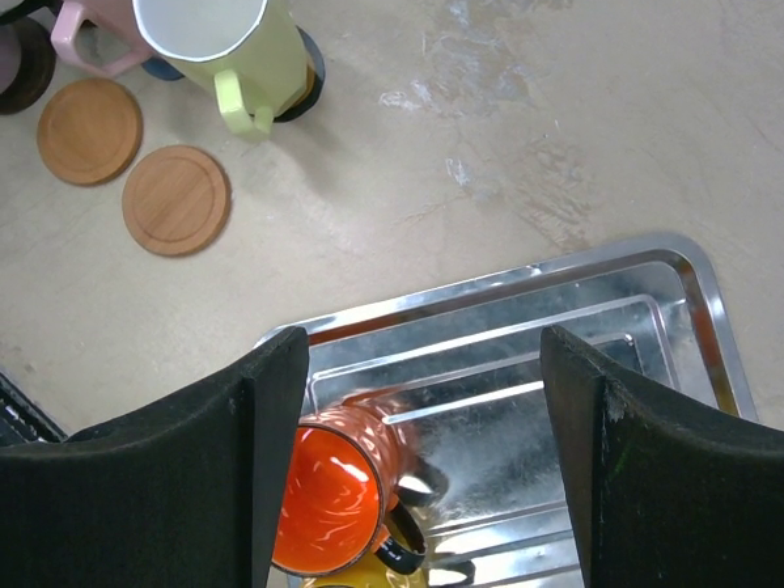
**Question:** Want the green mug seen at (216, 26) closer to the image centre? Push it from which side, left or right?
(1) right (2) left
**Answer:** (2)

**Question:** Should a person facing the camera turn right to look at the tray seen at (681, 258)?
(1) yes (2) no
**Answer:** (2)

**Question:** To centre the green mug seen at (216, 26) in the next shot, should the wrist yaw right or left?
(1) right (2) left
**Answer:** (2)

